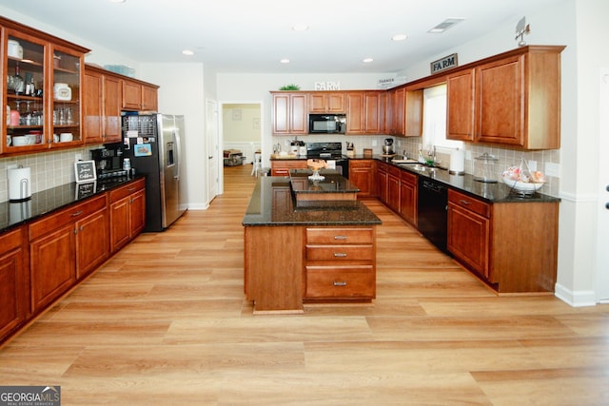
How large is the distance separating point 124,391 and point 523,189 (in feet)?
11.8

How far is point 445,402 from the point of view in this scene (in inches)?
94.5

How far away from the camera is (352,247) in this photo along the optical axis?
3547mm

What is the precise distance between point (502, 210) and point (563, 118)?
935 mm

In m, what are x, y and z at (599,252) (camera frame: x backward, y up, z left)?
(-3.77, -0.42, -2.48)

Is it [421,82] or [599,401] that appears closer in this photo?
[599,401]

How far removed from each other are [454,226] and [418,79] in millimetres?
3459

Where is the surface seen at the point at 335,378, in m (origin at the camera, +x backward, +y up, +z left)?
(-2.64, -1.04, -0.18)

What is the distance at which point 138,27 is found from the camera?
5.06m

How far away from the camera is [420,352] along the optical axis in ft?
9.73

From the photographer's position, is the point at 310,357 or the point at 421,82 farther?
the point at 421,82

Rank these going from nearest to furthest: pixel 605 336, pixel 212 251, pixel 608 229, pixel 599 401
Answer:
pixel 599 401 → pixel 605 336 → pixel 608 229 → pixel 212 251

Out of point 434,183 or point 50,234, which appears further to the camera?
point 434,183

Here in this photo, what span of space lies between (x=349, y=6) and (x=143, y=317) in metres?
3.32

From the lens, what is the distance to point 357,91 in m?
9.00

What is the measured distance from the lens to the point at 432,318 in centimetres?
352

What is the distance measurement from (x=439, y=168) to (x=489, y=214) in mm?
2815

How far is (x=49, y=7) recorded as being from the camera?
4188mm

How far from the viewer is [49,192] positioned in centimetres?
446

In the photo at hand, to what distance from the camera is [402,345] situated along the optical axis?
121 inches

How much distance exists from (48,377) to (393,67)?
7588 mm

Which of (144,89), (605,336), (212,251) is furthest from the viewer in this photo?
(144,89)

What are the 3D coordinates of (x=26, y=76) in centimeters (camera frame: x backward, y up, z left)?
(-366, 103, 227)
